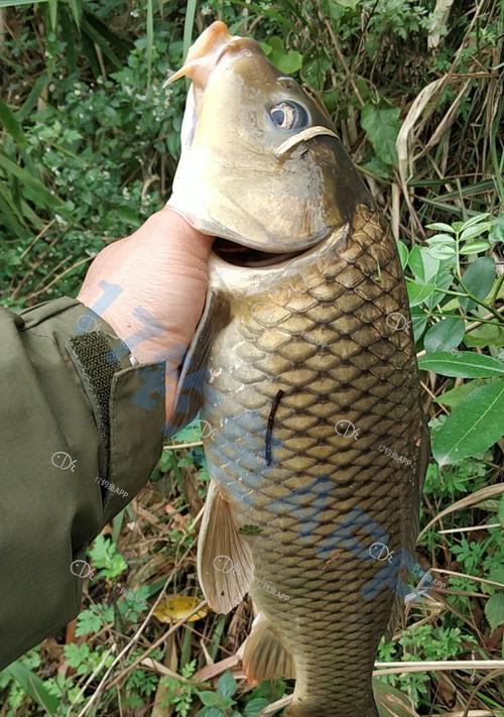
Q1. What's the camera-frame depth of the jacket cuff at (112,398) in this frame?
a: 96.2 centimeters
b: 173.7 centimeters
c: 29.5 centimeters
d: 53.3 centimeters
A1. d

